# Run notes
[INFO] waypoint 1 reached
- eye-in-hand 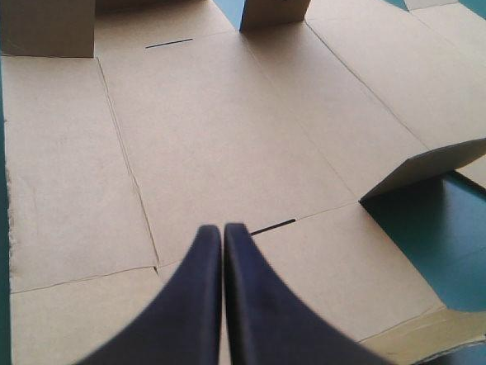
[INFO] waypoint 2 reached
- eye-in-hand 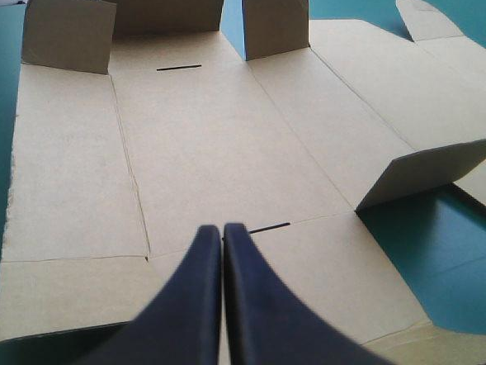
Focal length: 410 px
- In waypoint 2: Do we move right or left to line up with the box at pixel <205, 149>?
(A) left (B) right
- A
